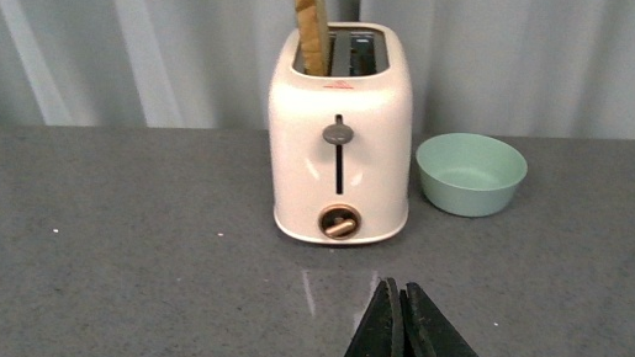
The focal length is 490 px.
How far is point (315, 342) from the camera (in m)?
0.391
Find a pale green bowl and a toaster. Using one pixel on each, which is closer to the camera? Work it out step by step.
Pale green bowl: pixel (472, 172), depth ~ 60.1 cm
Toaster: pixel (339, 126), depth ~ 38.9 cm
Compare the depths: 38.9 < 60.1
Closer to the camera: toaster
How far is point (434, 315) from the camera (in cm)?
8.6
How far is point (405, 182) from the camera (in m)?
0.462
